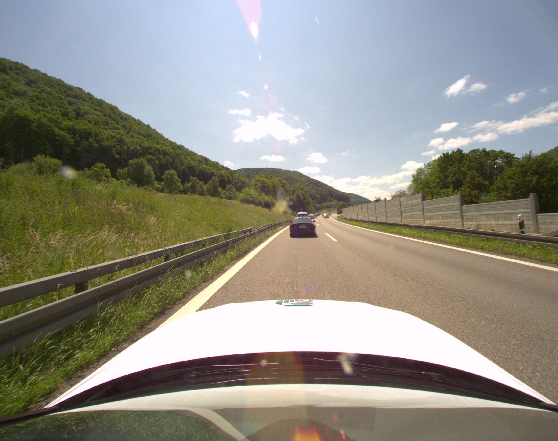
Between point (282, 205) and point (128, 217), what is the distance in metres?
67.2

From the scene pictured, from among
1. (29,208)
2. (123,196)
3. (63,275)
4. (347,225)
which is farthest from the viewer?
(347,225)

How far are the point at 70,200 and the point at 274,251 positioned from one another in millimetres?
8094

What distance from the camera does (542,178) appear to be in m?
29.7

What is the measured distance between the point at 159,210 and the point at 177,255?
9437 millimetres

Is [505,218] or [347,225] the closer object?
[505,218]

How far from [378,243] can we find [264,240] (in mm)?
6698

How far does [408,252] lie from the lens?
8513 mm

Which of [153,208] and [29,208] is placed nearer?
[29,208]

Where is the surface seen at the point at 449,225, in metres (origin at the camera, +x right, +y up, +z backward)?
(9.31, -0.30, -11.87)

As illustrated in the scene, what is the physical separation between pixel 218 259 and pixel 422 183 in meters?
77.7

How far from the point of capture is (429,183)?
6389 cm

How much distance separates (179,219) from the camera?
1315cm

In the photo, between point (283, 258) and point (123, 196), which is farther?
point (123, 196)

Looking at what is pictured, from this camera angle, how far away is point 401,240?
40.3ft

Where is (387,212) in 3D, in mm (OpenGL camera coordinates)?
(11998, 833, -24245)

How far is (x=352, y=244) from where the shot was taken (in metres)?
11.4

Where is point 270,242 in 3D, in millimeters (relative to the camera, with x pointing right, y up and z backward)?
(-440, -1228, -13229)

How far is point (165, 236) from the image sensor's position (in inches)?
347

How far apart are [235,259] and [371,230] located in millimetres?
15010

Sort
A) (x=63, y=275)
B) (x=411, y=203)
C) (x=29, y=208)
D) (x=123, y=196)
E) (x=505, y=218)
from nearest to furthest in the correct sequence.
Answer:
(x=63, y=275) → (x=29, y=208) → (x=505, y=218) → (x=123, y=196) → (x=411, y=203)

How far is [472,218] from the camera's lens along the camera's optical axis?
1198cm

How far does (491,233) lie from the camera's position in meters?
8.37
